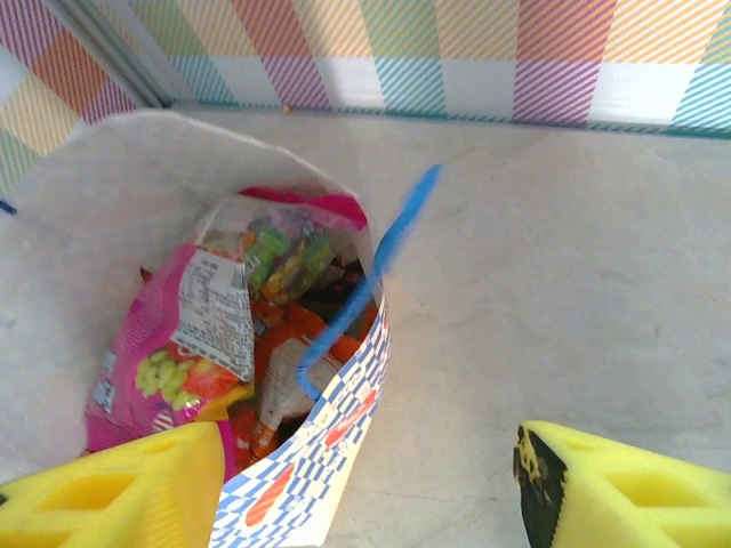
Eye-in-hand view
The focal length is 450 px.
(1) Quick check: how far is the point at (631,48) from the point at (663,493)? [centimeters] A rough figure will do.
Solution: 52 centimeters
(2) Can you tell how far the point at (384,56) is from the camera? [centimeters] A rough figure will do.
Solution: 56 centimeters
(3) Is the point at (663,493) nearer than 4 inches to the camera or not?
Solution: yep
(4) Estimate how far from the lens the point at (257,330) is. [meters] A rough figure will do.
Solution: 0.33 meters
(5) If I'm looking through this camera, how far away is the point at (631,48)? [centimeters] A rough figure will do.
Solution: 45 centimeters
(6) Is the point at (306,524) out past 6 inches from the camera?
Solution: yep
